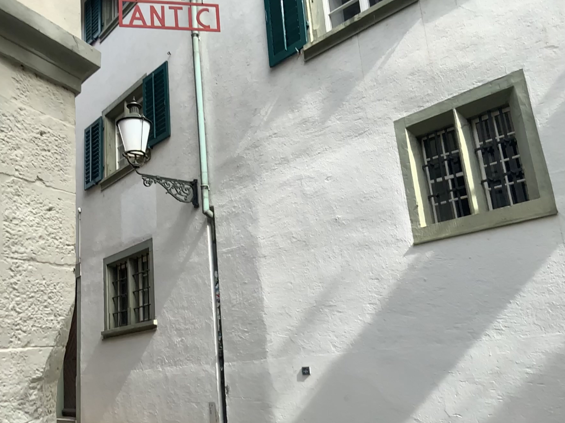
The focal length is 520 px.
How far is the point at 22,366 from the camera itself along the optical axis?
1681 millimetres

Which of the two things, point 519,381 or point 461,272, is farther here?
point 461,272

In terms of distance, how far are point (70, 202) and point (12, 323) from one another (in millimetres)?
513

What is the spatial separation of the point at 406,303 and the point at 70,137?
3.75 m

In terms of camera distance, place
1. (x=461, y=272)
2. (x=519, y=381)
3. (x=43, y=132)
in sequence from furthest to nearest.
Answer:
(x=461, y=272) > (x=519, y=381) > (x=43, y=132)

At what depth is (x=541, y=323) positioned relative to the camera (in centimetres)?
414

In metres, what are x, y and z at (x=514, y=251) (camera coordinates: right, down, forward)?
(1.95, 0.33, 4.36)

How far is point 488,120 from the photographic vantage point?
4684 mm

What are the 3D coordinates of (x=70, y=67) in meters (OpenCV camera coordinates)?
(-0.87, -0.59, 2.10)

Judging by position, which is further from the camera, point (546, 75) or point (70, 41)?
point (546, 75)

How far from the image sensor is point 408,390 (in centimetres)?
484

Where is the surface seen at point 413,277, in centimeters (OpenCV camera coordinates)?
(126, 64, 497)

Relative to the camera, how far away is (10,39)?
186 centimetres

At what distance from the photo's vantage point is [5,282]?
169 cm

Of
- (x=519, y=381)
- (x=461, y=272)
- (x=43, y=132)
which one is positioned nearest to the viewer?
(x=43, y=132)

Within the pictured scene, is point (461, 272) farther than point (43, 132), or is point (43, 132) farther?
point (461, 272)

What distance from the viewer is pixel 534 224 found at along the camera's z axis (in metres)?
4.28

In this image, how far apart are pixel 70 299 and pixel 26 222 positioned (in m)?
0.33

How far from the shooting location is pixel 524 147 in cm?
443

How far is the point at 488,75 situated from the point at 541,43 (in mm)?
486

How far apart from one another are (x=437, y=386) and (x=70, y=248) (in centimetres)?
377

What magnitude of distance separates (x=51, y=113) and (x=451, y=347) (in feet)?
12.8

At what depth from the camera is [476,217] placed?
4.63 metres
